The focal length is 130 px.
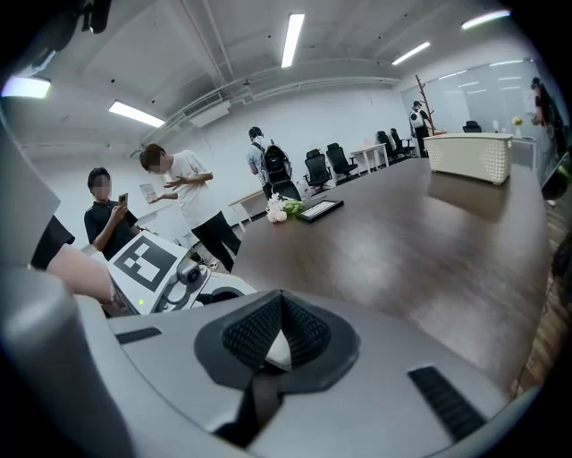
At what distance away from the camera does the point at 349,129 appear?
305.4 cm

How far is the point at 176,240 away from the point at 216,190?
186.2cm

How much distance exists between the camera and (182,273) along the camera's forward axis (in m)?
0.119

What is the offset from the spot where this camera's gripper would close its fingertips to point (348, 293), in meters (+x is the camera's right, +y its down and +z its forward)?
(0.097, 0.044, 0.065)

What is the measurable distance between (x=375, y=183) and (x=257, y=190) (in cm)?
321.3

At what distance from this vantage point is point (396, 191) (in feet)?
1.214

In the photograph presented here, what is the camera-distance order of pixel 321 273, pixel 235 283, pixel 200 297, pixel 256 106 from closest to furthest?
pixel 200 297, pixel 235 283, pixel 321 273, pixel 256 106

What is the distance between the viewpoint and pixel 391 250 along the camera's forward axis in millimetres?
199

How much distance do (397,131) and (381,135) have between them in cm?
72.3

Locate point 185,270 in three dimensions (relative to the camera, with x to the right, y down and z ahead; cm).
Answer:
(-10.7, 4.8, 12.3)

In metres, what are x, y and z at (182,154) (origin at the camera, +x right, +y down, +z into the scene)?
(-0.943, -0.660, 0.983)

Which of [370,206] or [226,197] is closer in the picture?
[370,206]

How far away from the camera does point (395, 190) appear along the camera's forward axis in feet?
1.235

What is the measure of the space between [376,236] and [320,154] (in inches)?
129.11

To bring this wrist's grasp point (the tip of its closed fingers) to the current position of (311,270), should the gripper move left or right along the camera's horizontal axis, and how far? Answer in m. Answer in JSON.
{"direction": "right", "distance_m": 0.057}

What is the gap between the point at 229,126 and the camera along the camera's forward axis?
2853 millimetres

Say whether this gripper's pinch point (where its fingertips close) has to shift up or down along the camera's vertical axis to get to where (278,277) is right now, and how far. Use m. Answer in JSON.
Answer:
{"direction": "down", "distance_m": 0.052}

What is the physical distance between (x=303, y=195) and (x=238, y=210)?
1.814 metres

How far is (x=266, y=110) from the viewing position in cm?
279.8

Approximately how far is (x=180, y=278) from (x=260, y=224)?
1.698ft

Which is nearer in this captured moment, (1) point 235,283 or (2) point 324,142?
(1) point 235,283

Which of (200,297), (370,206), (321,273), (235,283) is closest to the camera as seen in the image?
(200,297)

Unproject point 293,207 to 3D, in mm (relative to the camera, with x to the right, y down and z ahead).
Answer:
(35, -74, 554)

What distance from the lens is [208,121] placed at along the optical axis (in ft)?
8.430

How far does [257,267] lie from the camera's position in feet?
1.052

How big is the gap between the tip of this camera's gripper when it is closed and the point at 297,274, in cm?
15.3

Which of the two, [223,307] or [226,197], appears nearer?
[223,307]
